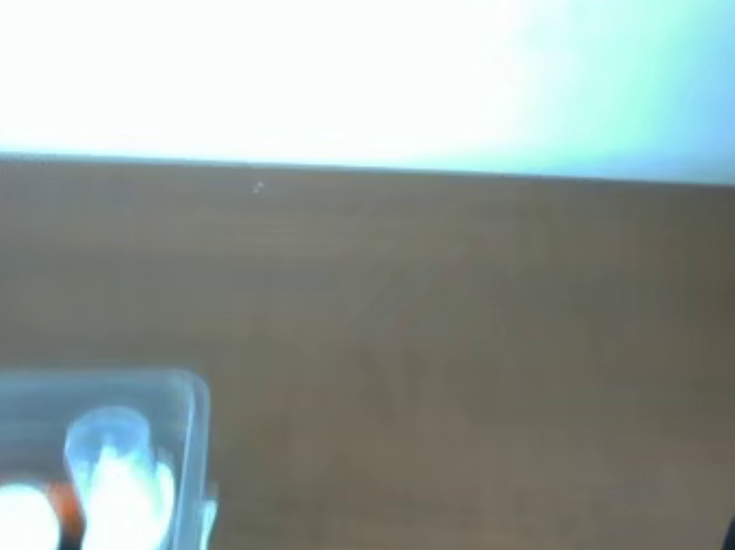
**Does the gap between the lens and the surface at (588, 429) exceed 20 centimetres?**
yes

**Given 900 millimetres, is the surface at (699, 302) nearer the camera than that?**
yes

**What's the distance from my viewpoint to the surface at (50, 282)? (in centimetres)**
about 54 centimetres

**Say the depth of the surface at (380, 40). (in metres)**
about 0.62 metres

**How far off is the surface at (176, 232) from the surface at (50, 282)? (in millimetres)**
about 111 millimetres

